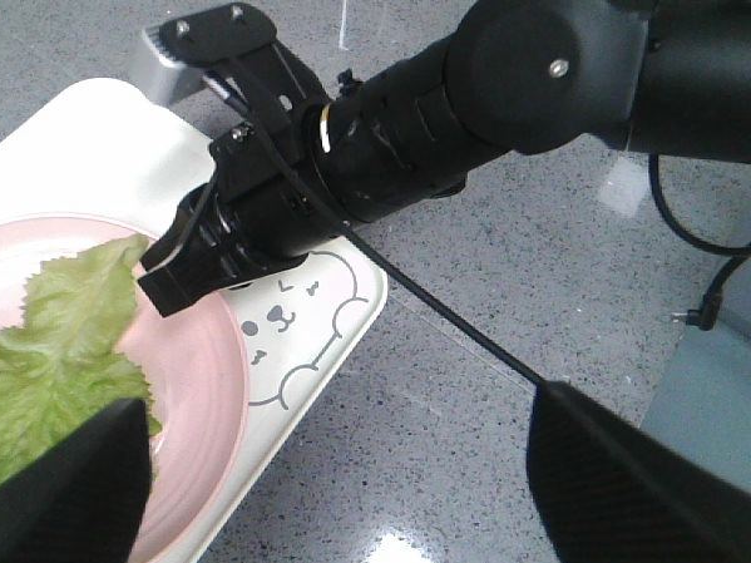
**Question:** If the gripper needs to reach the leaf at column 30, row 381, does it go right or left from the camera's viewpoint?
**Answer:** Left.

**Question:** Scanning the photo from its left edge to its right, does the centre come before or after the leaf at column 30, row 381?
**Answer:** After.

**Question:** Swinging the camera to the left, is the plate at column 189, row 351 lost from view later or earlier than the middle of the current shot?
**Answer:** Later.

